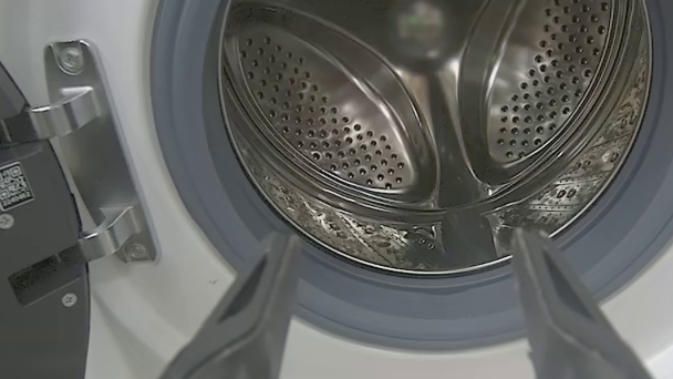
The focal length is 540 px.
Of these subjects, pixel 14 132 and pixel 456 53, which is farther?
pixel 456 53

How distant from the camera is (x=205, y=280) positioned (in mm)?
396

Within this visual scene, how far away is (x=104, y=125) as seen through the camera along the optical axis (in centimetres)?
34.6

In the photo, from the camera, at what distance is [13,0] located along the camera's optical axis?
314 mm

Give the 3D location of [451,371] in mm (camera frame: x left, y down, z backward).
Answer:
(-87, 141, -408)

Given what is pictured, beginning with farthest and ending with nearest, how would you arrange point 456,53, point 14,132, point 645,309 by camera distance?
point 456,53, point 645,309, point 14,132

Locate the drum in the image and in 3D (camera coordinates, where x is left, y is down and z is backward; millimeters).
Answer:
(433,62), at (-121, -159, -685)

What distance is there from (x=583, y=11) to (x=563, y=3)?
0.094 feet

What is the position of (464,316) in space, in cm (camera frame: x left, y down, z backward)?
(-9.3, 9.4, -38.9)

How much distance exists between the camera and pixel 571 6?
25.67 inches

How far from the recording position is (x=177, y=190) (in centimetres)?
36.7

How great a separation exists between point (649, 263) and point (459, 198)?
0.414 m

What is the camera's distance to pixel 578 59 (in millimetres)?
677

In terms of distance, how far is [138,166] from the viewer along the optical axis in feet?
1.189

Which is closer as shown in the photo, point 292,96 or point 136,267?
point 136,267

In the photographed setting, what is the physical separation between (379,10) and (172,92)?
0.389 m

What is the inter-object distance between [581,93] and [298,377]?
520mm

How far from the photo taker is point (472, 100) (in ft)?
2.309
